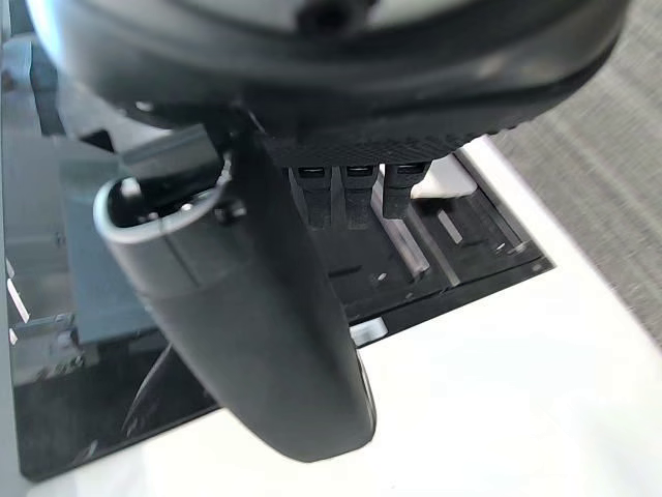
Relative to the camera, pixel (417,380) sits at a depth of 25.9 centimeters.
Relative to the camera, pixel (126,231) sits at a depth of 4.8 centimeters.
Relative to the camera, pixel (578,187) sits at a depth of 55.3 centimeters.
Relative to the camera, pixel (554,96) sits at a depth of 5.3 centimeters.
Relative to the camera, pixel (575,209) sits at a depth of 55.6 centimeters.
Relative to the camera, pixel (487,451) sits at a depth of 25.2 centimeters.
